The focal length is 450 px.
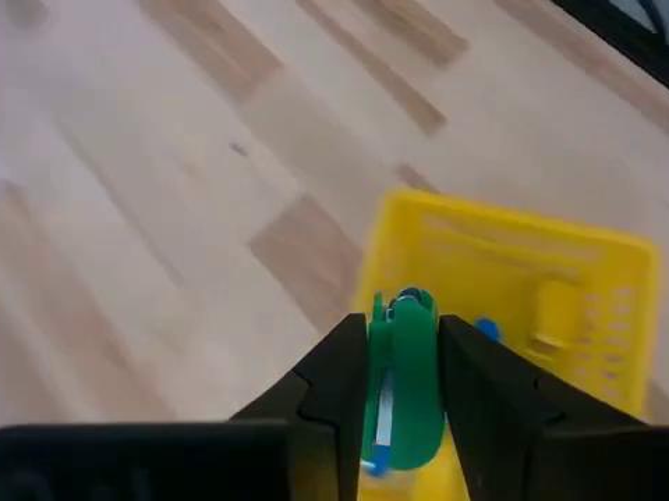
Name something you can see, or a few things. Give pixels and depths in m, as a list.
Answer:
- small green stapler [403,383]: 0.098 m
- yellow bin [601,265]: 0.186 m

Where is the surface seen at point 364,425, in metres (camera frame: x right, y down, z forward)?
(0.006, 0.036, 0.092)

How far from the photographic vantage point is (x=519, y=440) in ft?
0.206

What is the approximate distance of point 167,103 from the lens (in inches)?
11.56

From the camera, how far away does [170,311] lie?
0.262 meters

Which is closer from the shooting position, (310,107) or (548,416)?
(548,416)

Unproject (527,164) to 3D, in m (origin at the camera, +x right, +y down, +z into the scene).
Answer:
(0.107, -0.047, 0.242)

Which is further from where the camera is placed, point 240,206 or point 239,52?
point 239,52

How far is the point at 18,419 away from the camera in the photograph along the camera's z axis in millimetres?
264

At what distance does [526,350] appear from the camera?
8.39 inches

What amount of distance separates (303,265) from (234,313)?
47 mm

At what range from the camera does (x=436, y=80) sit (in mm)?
264

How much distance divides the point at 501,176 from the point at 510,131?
27 millimetres

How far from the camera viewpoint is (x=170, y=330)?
25.9 centimetres

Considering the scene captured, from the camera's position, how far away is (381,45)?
276mm

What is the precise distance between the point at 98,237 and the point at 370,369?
0.785ft

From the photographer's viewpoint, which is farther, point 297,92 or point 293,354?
point 297,92

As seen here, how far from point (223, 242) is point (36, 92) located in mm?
176
